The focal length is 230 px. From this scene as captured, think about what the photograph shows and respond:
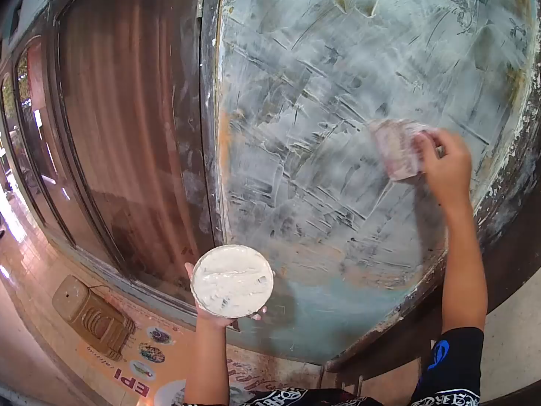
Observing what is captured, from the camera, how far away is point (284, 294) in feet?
2.369

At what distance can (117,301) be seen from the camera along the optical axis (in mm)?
1447

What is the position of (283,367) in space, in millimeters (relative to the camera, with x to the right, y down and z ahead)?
(73, 1100, 1237)

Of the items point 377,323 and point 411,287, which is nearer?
point 411,287

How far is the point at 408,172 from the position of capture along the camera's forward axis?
13.73 inches

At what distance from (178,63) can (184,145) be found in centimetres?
18.9

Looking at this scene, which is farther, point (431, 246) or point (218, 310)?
point (431, 246)

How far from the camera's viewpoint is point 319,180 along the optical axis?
43.5 cm

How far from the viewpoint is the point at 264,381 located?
113.1 cm

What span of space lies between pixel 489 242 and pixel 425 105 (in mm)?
341

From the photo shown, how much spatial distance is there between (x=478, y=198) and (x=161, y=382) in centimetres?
183.2

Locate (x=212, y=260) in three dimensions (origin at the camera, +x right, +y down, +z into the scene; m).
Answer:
(-0.116, 0.112, 0.429)

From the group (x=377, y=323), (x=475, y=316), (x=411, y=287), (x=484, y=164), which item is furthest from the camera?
(x=377, y=323)

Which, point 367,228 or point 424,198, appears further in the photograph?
point 367,228

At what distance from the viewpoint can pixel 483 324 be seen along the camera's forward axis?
216 millimetres

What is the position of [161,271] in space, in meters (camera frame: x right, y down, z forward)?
(-0.875, 0.531, 1.598)

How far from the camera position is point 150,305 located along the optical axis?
4.200 ft

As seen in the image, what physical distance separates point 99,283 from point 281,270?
199.6 centimetres

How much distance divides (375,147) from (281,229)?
0.289m

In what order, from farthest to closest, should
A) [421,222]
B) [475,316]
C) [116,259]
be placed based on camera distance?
1. [116,259]
2. [421,222]
3. [475,316]

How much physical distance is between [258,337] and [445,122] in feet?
4.021

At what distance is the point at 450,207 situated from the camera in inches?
9.79

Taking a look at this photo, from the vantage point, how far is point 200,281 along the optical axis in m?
0.397
